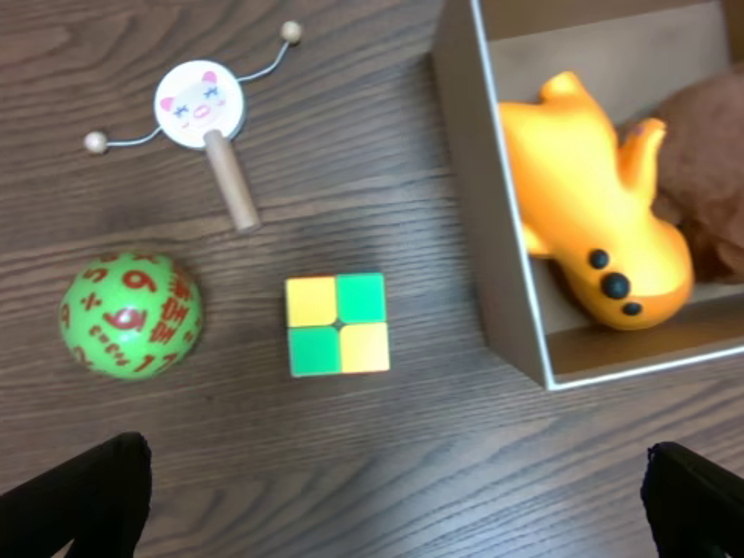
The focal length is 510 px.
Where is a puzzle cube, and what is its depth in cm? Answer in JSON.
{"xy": [335, 303], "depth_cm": 25.1}
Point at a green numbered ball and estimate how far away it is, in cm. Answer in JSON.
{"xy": [129, 309], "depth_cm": 23.2}
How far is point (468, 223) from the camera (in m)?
0.289
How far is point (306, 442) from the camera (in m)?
0.302
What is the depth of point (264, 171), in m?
0.296
